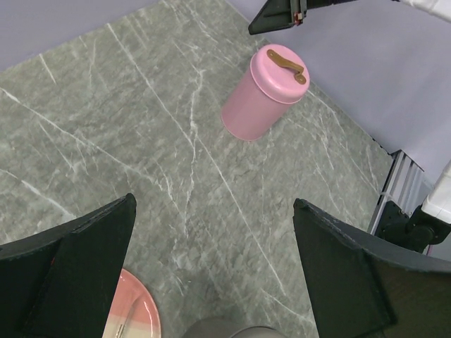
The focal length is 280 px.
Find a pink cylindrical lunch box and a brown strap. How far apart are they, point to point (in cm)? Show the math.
Pink cylindrical lunch box: at (275, 82), depth: about 43.5 cm
Brown strap: at (277, 59), depth: about 45.1 cm
Difference in the image plane: about 4.5 cm
Depth difference = 45.1 - 43.5 = 1.6 cm
Straight-line distance = sqrt(difference in the image plane^2 + depth difference^2) = sqrt(4.5^2 + 1.6^2) = 4.8 cm
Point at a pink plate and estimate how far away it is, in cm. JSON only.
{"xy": [134, 318], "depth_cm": 37.3}
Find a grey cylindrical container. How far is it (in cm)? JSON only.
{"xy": [210, 327], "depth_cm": 36.4}
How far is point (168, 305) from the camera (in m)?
0.404
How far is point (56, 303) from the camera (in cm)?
8.1
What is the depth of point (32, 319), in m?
0.072
